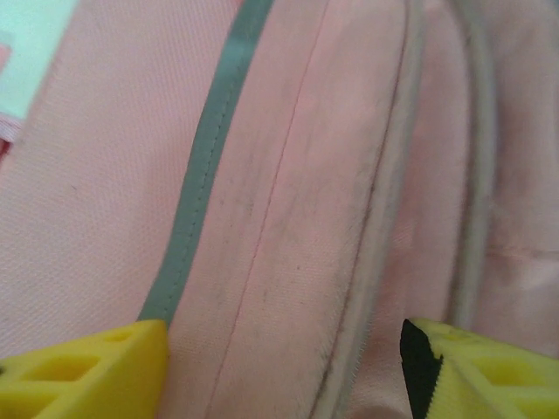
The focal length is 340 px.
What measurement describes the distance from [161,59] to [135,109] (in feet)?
0.067

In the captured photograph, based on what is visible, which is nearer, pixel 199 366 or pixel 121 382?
pixel 121 382

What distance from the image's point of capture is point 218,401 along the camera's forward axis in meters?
0.091

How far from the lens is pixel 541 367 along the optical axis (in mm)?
65

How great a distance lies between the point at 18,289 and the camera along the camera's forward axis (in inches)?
4.24

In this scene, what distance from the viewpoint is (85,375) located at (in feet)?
0.215

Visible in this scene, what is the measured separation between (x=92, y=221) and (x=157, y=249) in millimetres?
25

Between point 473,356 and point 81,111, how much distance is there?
0.138 meters

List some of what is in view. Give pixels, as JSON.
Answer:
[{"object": "pink fabric", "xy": [297, 201]}]

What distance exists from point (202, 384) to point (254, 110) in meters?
0.083

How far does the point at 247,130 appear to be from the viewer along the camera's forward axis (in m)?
0.110

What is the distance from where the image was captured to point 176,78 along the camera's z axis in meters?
0.121

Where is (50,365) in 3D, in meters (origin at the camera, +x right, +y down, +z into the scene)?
(-0.048, 0.033, 0.072)

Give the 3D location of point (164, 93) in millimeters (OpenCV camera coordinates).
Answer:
(-39, -41, 121)

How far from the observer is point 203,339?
0.096m

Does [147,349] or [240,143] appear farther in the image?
[240,143]

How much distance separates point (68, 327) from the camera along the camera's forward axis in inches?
4.04
